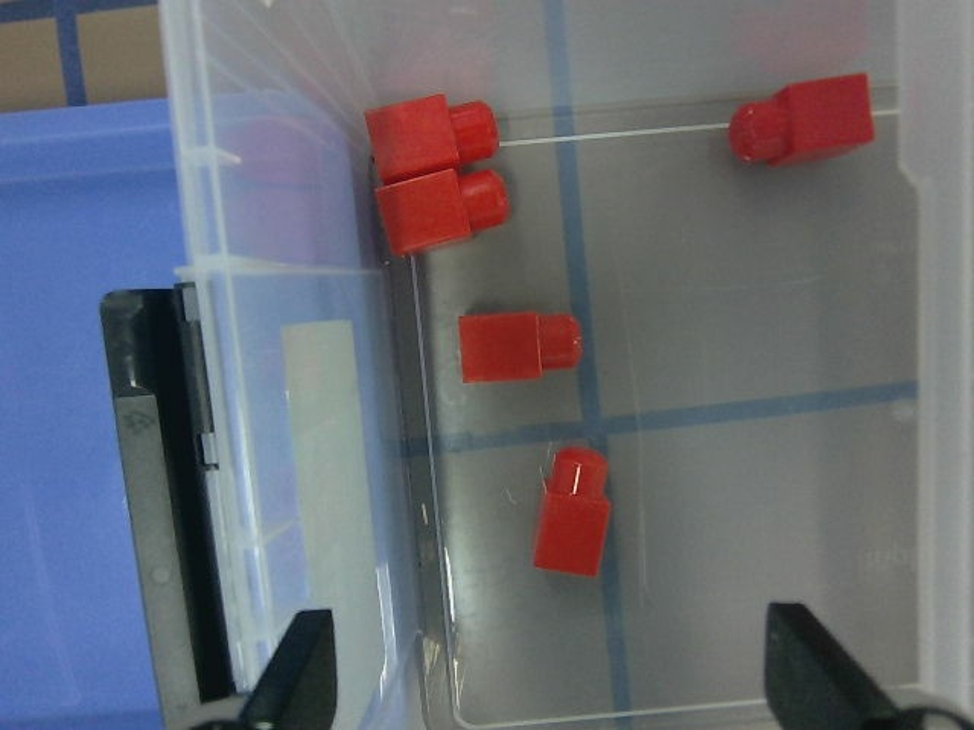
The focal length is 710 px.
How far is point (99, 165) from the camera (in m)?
0.345
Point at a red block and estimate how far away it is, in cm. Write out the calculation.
Position in the image: (816, 120)
Edge pixels: (794, 83), (807, 160)
Size in pixels = √((807 - 794)² + (160 - 83)²) = 78 px
Real size ≈ 3.5 cm
Depth = focal length × real size / size in pixels = 710 × 3.5 / 78 = 31.9 cm
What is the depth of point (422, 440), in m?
0.366
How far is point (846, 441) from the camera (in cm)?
36.7
